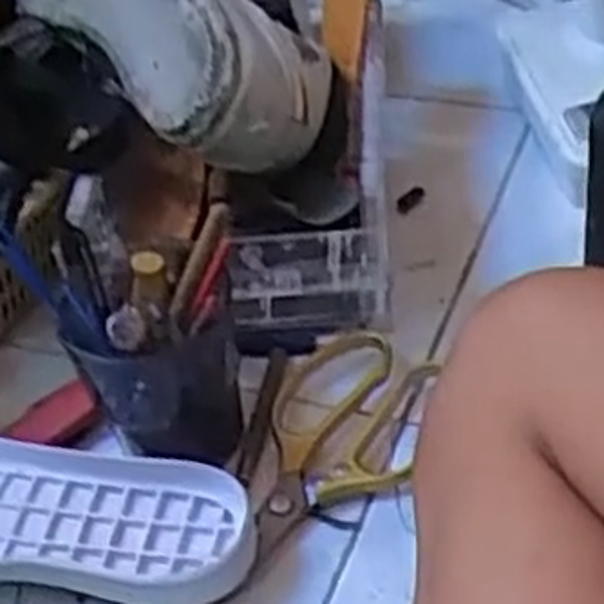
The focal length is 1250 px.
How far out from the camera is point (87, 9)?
2.332ft

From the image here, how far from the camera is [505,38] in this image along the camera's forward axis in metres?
0.885

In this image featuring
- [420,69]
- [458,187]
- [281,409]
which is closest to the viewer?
[281,409]

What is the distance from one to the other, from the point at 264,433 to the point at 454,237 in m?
0.191

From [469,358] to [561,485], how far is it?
2.80 inches

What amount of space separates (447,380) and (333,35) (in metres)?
0.324

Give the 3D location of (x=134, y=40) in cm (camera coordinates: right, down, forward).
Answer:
(-8.8, -13.7, 68.2)

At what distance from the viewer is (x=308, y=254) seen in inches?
25.92

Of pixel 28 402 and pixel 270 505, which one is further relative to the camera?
pixel 28 402

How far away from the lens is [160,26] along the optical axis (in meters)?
0.666

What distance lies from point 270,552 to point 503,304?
18.3 cm

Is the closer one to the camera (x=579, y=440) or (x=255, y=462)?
(x=579, y=440)

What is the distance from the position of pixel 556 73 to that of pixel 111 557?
43.2 centimetres

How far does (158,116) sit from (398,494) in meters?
0.234

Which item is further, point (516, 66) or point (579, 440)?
point (516, 66)

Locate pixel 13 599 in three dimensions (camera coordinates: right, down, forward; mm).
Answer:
(-143, 148, 617)

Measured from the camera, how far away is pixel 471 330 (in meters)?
0.521

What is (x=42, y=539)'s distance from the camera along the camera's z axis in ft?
2.024

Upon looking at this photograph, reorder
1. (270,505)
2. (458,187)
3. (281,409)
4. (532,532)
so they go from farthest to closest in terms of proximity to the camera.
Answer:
(458,187) → (281,409) → (270,505) → (532,532)

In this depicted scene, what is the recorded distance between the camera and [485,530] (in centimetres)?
46.6

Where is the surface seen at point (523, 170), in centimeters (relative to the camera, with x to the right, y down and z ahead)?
(13.7, -8.1, 77.6)

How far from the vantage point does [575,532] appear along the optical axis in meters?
0.452

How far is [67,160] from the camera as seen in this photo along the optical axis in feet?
2.328
